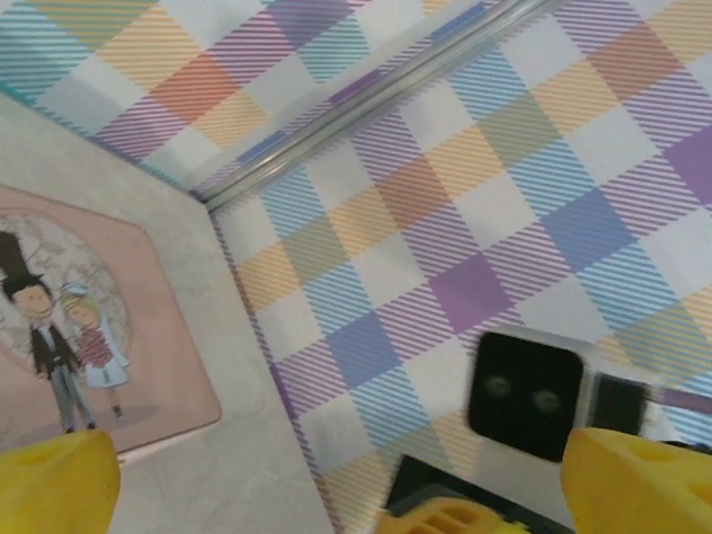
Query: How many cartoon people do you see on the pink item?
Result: Two people.
Query: How far are the spot at pixel column 643, row 532 and the flat pink box at column 47, row 341 from each other?
Result: 28.8 cm
Query: Please tell me the depth of the flat pink box at column 47, row 341 as seen from the camera.
Result: 27.2 cm
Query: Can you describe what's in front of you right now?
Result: I'm looking at a surface with a colourful checked pattern beside a pale, marbled surface. A pink item with rounded corners and a cartoon couple on it lies on the pale part, and a black and white device sits on the checked pattern. Yellow gripper fingers show at the lower edges of my view.
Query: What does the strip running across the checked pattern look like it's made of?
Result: It looks like shiny metal or plastic.
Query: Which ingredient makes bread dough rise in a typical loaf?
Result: Yeast.
